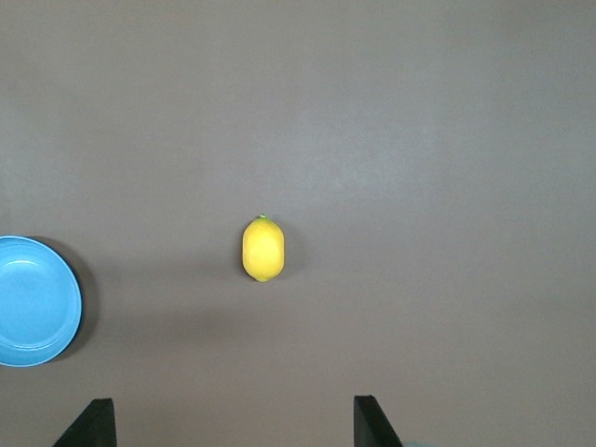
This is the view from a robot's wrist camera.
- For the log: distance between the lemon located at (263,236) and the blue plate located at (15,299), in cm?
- About 39.4 cm.
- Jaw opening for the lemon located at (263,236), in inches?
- Just about 2.2 in.
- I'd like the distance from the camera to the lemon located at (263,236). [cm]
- Looks like 54.8 cm.
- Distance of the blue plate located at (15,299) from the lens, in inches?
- Its depth is about 24.2 in.
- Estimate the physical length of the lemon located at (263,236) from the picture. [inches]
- About 3.6 in.
